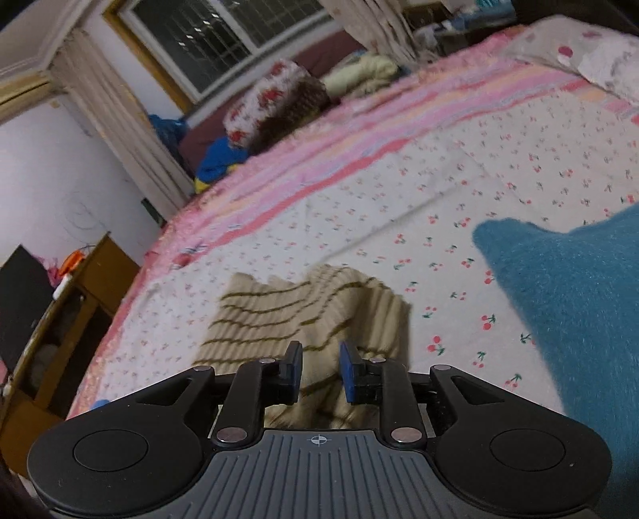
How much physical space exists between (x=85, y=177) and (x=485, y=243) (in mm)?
2528

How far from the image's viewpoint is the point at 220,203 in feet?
2.983

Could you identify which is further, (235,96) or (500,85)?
(235,96)

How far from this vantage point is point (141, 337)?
0.534m

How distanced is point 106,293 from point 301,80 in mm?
1489

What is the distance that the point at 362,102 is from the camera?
80.5cm

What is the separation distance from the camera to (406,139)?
0.483 metres

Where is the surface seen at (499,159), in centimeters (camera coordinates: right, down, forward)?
(23.4, -15.3, 31.8)

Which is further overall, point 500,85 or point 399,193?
point 500,85

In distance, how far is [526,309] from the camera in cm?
14.9

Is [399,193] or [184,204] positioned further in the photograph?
[184,204]

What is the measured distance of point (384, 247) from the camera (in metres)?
0.333

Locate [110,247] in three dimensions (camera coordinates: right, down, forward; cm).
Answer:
(-115.0, -15.8, 132.6)

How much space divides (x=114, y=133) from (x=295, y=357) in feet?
8.458

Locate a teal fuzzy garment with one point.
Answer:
(579, 319)

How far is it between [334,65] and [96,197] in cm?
194.6

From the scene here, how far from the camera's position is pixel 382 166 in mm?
463

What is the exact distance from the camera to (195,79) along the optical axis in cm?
189.7

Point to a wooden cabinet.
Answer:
(60, 319)
